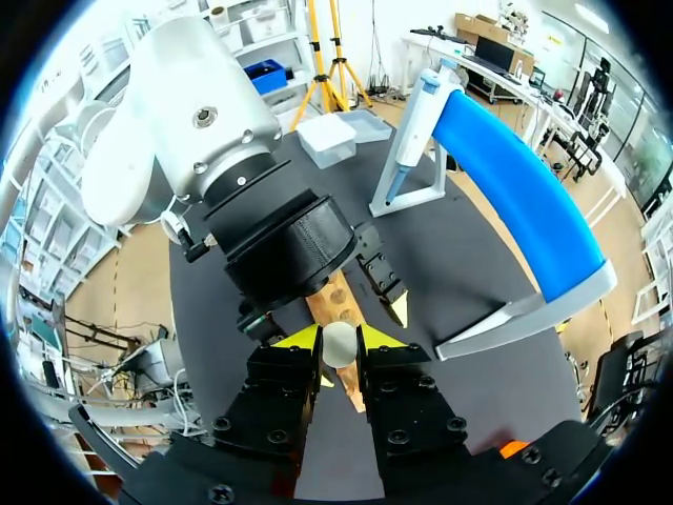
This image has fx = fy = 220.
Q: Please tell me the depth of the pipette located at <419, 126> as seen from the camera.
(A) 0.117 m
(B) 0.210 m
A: B
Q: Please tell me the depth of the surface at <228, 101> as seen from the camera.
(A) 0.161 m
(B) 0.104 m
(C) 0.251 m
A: B
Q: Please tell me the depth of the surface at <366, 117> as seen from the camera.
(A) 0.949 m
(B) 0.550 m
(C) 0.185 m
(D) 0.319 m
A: B
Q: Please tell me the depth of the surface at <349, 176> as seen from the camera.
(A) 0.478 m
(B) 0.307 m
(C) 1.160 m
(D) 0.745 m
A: A
